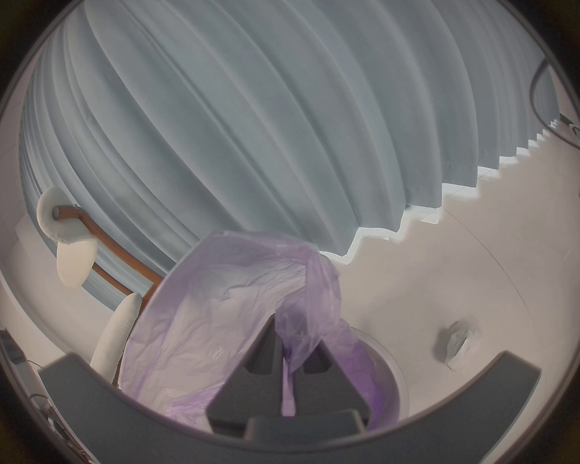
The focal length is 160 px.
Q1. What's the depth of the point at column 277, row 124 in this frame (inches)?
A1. Its depth is about 11.7 in.

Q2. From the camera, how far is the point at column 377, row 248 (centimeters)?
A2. Around 48.8 cm.

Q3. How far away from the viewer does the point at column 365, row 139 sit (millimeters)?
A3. 318 mm.

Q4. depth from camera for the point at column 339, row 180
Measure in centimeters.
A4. Approximately 43.0 cm.

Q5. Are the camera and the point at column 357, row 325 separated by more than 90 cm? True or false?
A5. false

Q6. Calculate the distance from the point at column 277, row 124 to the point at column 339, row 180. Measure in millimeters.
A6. ~231 mm

